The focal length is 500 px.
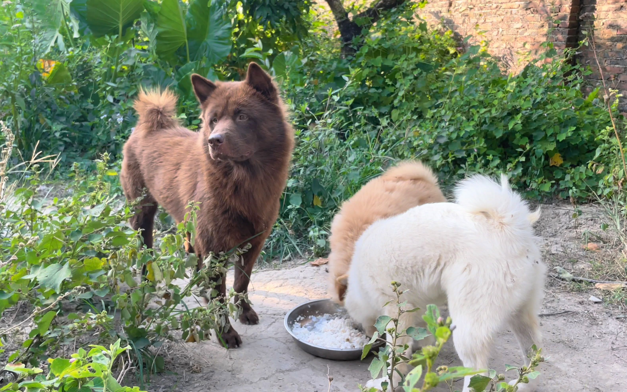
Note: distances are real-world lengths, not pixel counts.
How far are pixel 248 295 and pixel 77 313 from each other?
1189 mm

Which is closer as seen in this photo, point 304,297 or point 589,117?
point 304,297

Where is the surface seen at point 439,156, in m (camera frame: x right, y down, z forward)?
(1.30, -0.41, 5.17)

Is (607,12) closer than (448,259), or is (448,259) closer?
(448,259)

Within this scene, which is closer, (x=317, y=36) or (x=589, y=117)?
(x=589, y=117)

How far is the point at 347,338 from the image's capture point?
306cm

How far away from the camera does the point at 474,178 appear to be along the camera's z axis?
8.47 ft

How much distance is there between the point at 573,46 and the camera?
694cm

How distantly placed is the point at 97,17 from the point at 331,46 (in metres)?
3.47

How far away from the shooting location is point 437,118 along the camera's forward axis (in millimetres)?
5664

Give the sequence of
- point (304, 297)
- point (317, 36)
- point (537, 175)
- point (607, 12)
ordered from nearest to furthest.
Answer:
point (304, 297) < point (537, 175) < point (607, 12) < point (317, 36)

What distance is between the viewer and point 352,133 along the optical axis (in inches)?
228

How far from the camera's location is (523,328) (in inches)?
101

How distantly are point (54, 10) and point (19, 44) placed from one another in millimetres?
680

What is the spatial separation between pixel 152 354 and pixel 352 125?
4314 mm

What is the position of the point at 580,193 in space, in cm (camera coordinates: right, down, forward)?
(280, -2, 522)

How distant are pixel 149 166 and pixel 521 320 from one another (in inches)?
108

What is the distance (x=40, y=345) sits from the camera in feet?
7.22

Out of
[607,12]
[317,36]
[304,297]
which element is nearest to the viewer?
[304,297]

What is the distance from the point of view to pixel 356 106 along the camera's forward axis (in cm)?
674

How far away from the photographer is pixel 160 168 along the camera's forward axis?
11.9ft

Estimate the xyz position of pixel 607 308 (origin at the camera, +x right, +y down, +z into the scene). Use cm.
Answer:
(208, 80, 353)

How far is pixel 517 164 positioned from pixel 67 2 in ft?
19.7
